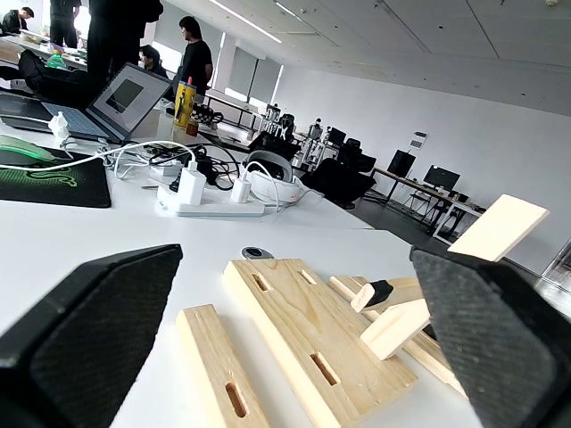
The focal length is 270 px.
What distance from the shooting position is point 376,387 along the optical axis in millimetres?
263

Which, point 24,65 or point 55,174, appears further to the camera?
point 24,65

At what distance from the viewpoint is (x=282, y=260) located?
16.69 inches

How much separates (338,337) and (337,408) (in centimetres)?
8.9

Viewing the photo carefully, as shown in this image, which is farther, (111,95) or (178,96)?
(178,96)

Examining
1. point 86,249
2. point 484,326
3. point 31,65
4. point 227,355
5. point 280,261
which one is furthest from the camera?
point 31,65

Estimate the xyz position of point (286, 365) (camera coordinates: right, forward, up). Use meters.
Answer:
(-0.005, 0.262, -0.126)

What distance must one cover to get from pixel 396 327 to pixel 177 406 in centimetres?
22.2

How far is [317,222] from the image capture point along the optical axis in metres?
0.766

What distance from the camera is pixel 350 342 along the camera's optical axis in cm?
30.8

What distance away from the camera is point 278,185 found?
74.2 cm

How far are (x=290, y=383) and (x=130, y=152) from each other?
2.452ft

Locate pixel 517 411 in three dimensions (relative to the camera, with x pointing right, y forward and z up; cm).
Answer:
(4.4, 5.2, -3.4)

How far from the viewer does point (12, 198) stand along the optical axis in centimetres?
36.8

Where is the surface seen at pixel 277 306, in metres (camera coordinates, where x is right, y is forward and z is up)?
(-0.017, 0.320, -0.085)

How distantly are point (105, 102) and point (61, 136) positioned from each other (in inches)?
14.06

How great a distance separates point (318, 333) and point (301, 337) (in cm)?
2.6

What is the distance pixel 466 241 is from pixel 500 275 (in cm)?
23.9

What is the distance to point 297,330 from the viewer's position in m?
0.295

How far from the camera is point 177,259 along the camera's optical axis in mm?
89

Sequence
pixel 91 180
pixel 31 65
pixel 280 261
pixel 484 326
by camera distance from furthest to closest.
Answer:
1. pixel 31 65
2. pixel 91 180
3. pixel 280 261
4. pixel 484 326

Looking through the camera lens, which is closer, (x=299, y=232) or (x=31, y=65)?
(x=299, y=232)

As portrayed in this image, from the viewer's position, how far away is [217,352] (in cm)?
24.0
